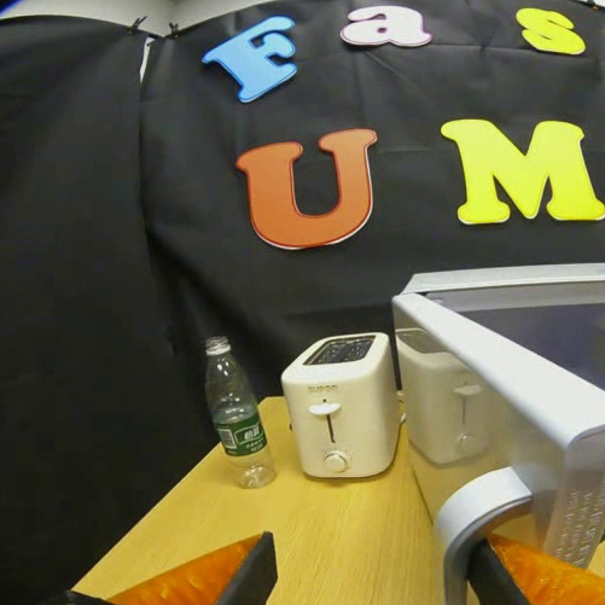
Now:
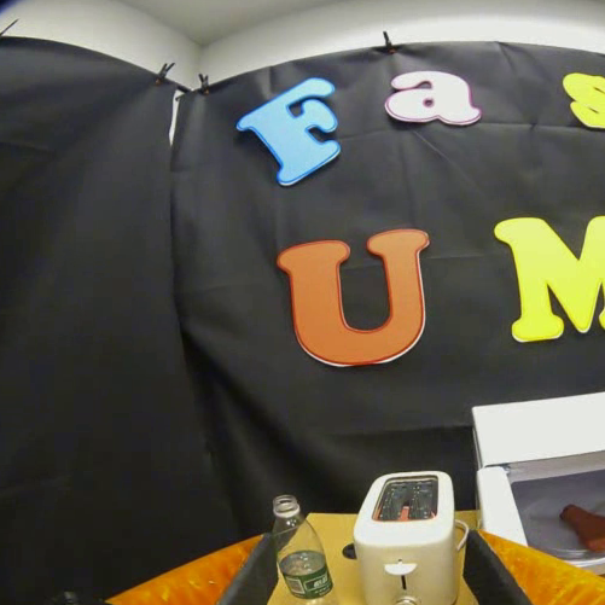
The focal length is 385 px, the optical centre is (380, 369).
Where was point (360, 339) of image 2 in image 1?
[311, 224]
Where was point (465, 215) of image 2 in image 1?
[413, 118]
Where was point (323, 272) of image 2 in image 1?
[277, 168]
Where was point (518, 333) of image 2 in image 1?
[464, 216]
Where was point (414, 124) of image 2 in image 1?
[367, 47]
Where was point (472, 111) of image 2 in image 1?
[423, 35]
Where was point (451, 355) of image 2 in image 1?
[399, 238]
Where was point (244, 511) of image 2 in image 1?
[207, 405]
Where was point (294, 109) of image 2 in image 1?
[255, 41]
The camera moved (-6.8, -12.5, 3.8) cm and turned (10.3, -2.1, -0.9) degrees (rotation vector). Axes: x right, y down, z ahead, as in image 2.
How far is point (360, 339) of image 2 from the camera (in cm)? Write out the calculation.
In image 1: (311, 224)
Lens distortion: too large to triangulate
Estimated depth ≈ 73.1 cm
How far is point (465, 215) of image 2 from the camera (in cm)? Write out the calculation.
In image 1: (413, 118)
Lens distortion: too large to triangulate
Estimated depth ≈ 70.6 cm
